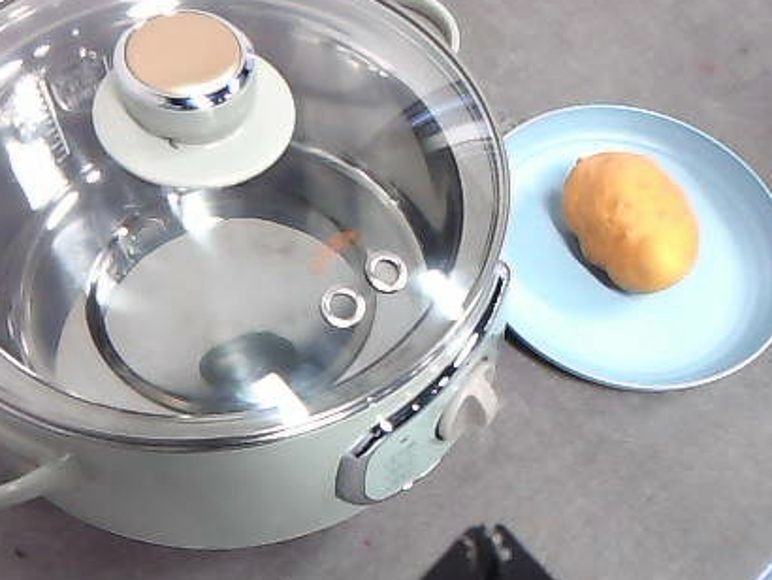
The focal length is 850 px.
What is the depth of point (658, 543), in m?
0.44
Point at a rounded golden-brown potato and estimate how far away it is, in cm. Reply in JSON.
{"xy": [629, 215], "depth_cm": 47.2}
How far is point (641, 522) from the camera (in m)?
0.45
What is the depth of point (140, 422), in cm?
29.4
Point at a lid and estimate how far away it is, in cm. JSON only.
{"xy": [191, 191], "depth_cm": 30.7}
